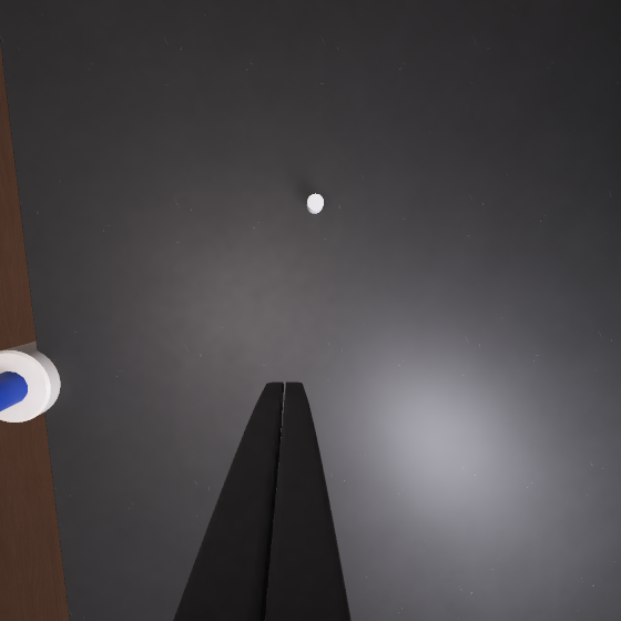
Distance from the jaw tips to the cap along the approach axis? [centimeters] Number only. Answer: 29.5
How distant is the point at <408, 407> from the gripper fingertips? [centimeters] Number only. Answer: 34.9
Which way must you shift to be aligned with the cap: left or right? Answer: right
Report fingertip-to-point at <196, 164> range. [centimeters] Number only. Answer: 35.4
